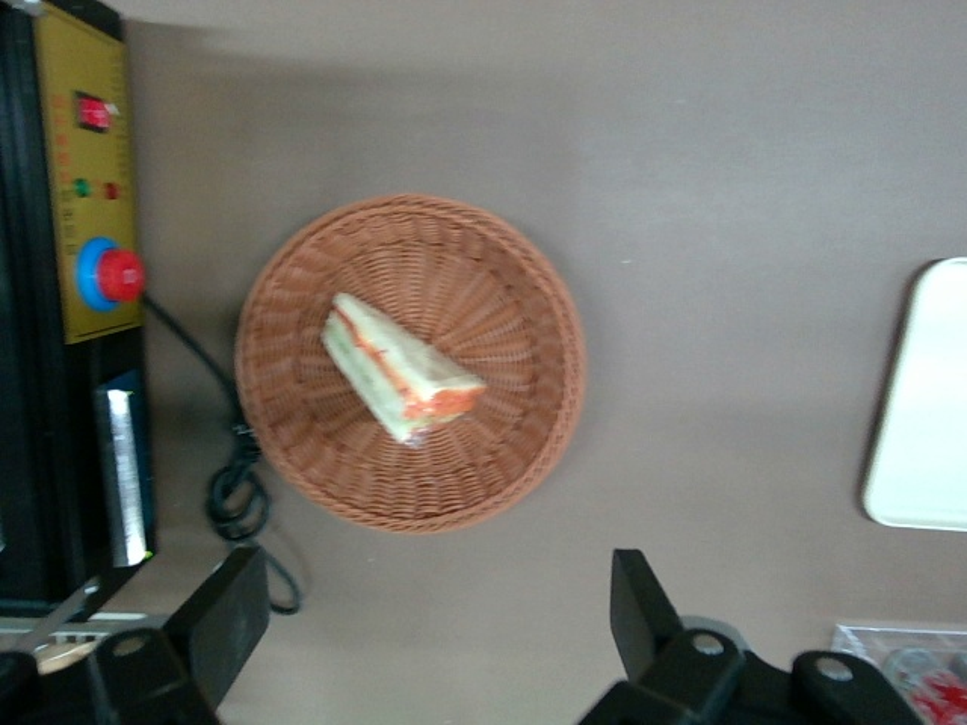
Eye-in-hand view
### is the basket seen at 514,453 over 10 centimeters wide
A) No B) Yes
B

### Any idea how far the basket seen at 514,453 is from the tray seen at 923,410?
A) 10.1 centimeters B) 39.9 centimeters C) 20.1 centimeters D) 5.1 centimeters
B

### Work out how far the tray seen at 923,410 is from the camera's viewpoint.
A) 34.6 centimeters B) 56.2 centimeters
B

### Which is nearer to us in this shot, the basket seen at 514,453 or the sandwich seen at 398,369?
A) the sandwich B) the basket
A

